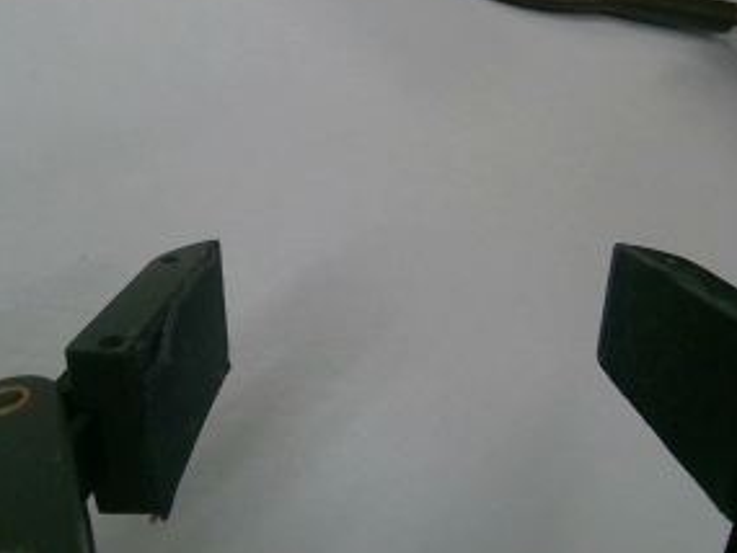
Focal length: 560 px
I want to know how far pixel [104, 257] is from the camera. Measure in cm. It's about 14.7 centimetres away.
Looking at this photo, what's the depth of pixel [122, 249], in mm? Looks like 150 millimetres.
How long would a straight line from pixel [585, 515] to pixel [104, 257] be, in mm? It comes to 153 millimetres.
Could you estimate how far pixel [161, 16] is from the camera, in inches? 7.9 inches from the camera.
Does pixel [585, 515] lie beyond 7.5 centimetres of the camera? yes
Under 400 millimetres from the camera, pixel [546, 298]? yes
